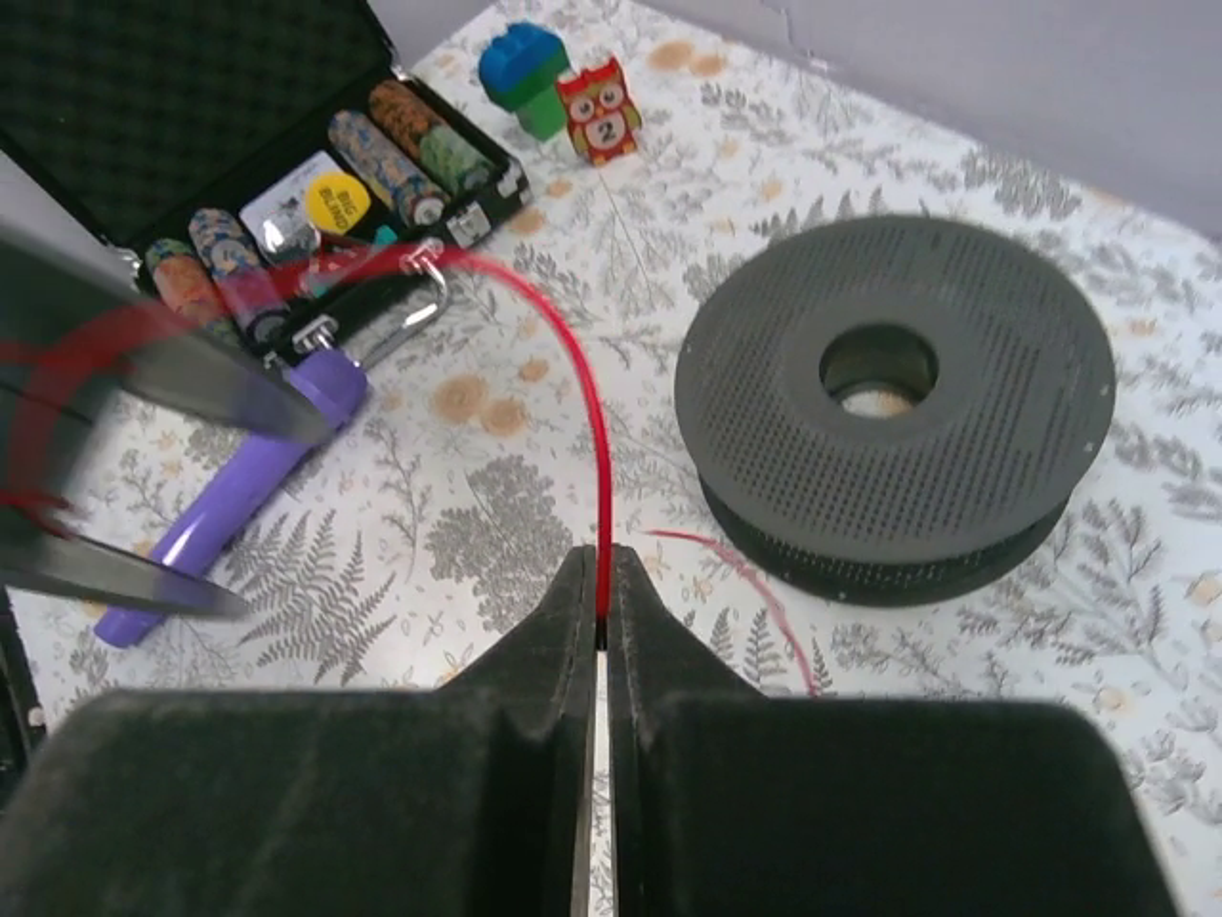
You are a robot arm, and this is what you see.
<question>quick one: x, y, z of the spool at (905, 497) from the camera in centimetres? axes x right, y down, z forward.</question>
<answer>(12.8, 1.3, 32.6)</answer>
